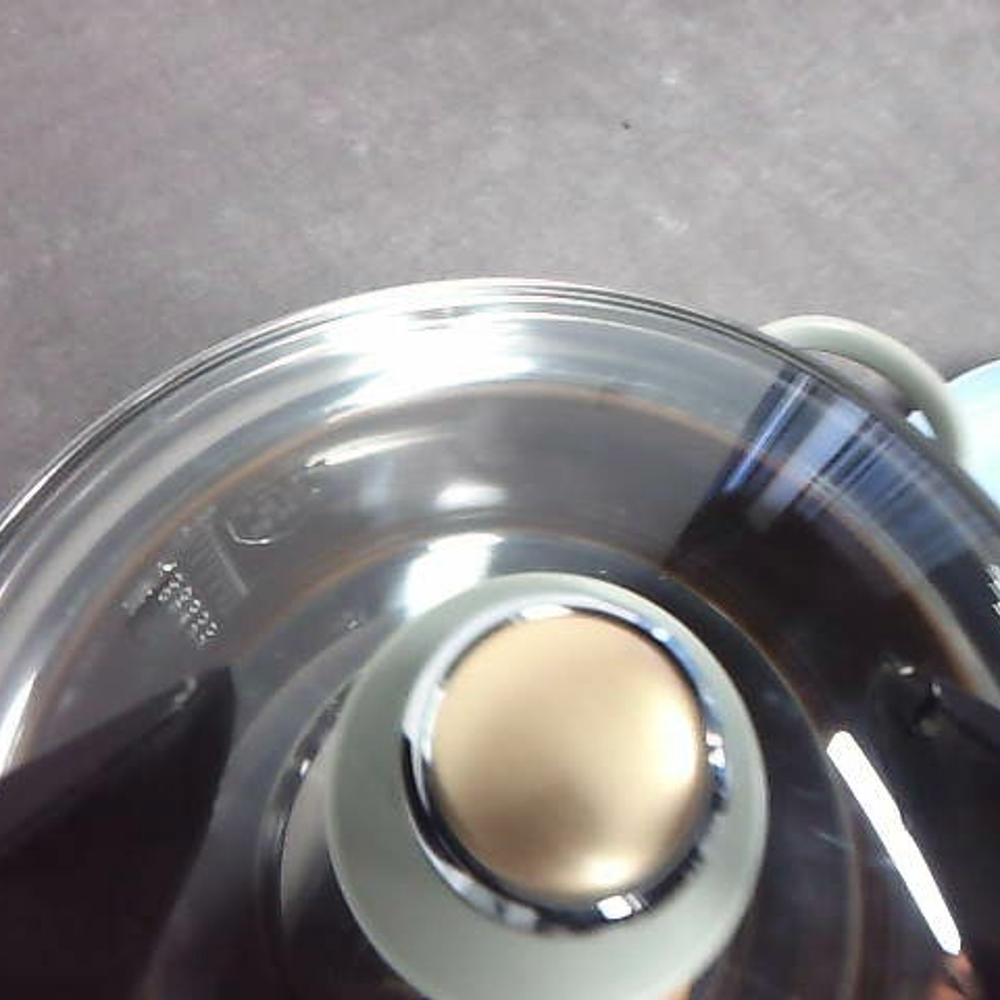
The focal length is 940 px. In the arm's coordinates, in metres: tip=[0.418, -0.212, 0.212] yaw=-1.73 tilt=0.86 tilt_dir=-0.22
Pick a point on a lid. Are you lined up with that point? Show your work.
Lid: pixel (753, 542)
Where the gripper would land, going straight down: (554, 700)
Gap right in the picture ≈ 0.056 m
Gap up in the picture ≈ 0.067 m
Picture right, in the arm's axes = (cos(yaw), sin(yaw)) = (cos(-1.73), sin(-1.73)) = (-0.159, -0.987)
Picture up, in the arm's axes = (-sin(yaw), cos(yaw)) = (0.987, -0.159)
Move = gap right × picture right + gap up × picture up = 0.056 × (-0.159, -0.987) + 0.067 × (0.987, -0.159) = (0.057, -0.066) m
New position = tip + move = (0.418, -0.212) + (0.057, -0.066) = (0.475, -0.278) m
Distance to move = √(0.057² + (-0.066)²) = 0.087 m
Lined up (within 0.02 m)? 0.087 ≥ 0.02, so no
